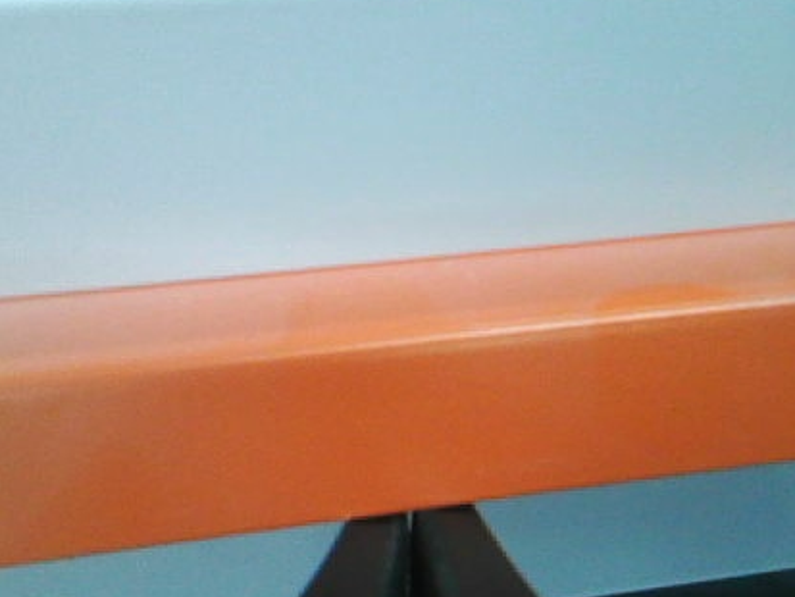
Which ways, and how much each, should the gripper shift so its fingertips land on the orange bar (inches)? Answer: left by 0.1 in, up by 0.8 in and back by 0.4 in
